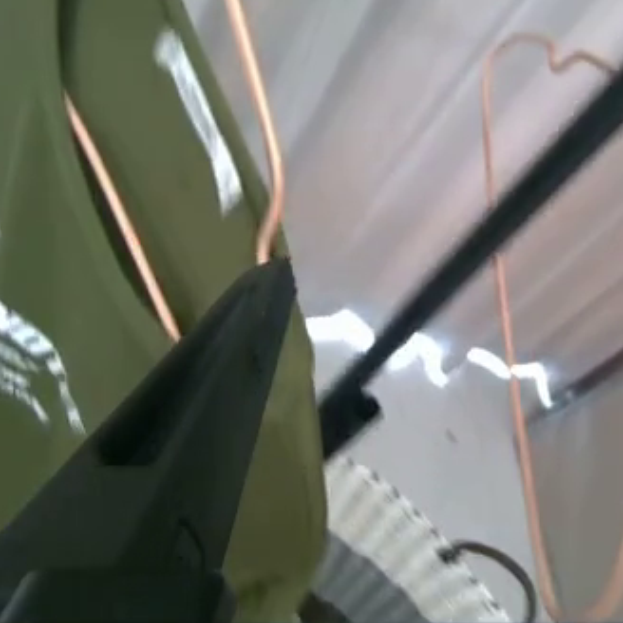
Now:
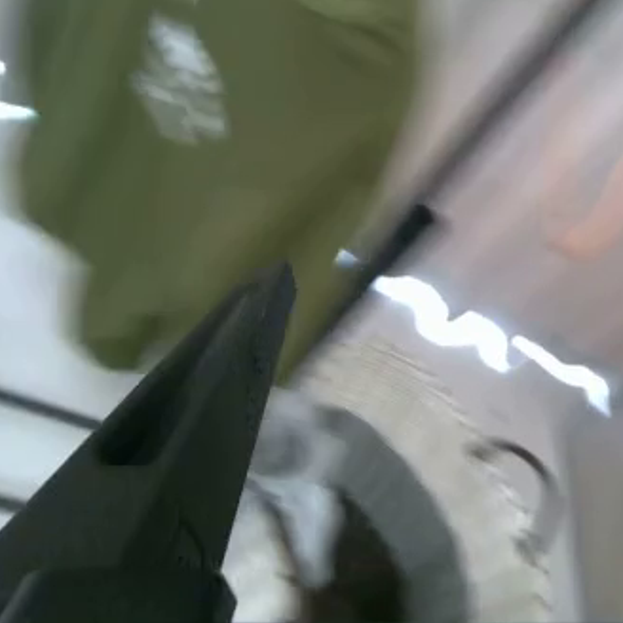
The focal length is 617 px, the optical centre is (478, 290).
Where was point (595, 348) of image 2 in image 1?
[543, 345]
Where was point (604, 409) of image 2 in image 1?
[554, 402]
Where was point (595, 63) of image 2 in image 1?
[506, 83]
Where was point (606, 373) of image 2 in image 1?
[555, 364]
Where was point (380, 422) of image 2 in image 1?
[340, 526]
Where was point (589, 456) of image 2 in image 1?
[552, 459]
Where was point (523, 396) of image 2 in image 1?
[477, 407]
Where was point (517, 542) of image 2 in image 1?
out of view
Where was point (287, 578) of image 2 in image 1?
out of view
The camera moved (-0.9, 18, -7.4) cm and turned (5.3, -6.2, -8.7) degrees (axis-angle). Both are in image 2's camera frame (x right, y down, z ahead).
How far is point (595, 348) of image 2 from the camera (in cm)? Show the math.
In image 1: (543, 345)
Lens distortion: small
With the camera's turn undone = (543, 345) rotated by (-5.3, 6.2, 8.7) degrees = (599, 419)
Shift in y = 419 − 348 = 71 px
Pixels from centre = 419 − 290 = 129 px
Depth = (focal length × move down − pixels from centre × move ahead) / shift = (617 × 18 − 129 × (-7.4)) / 71 = (11106 − (-954.6)) / 71 = 12060.6 / 71 = 169.9 cm
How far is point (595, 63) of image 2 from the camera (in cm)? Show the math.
In image 1: (506, 83)
Lens distortion: small
With the camera's turn undone = (506, 83) rotated by (-5.3, 6.2, 8.7) degrees = (598, 154)
Shift in y = 154 − 63 = 91 px
Pixels from centre = 154 − 290 = -136 px
Depth = (focal length × move down − pixels from centre × move ahead) / shift = (617 × 18 − (-136) × (-7.4)) / 91 = (11106 − 1006.4) / 91 = 10099.6 / 91 = 111.0 cm
